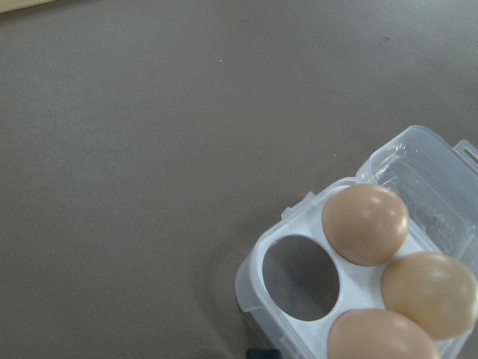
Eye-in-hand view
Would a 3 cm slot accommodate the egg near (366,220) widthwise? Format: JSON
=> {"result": false}
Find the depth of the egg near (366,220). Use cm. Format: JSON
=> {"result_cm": 16.6}
